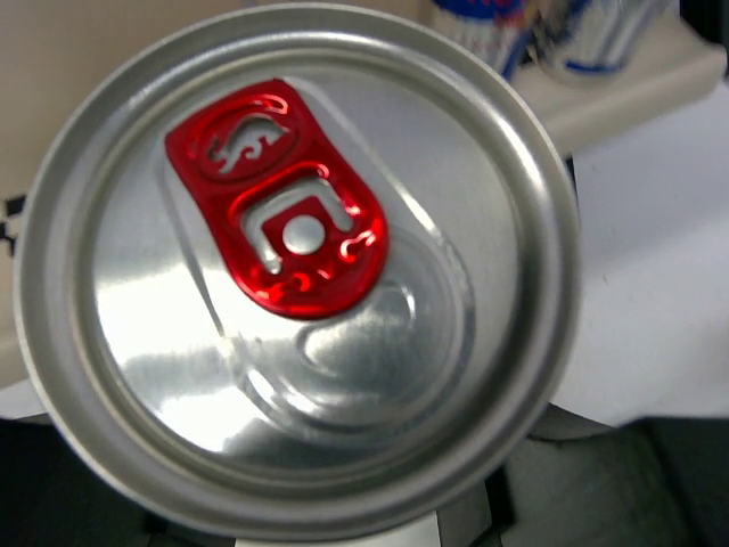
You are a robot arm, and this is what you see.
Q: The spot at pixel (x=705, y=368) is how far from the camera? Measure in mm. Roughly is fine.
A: The spot at pixel (x=705, y=368) sits about 414 millimeters away.
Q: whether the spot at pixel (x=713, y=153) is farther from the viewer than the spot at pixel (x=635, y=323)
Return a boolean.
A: True
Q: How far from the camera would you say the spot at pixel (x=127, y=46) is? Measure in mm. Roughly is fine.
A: Close to 263 millimeters.
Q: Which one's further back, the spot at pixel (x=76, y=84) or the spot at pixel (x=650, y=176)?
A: Farther: the spot at pixel (x=650, y=176)
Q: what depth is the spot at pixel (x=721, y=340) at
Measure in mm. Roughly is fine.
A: Somewhere near 423 millimeters.
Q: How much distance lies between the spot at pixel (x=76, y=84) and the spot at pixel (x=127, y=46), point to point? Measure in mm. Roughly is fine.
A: My estimate is 37 millimeters.
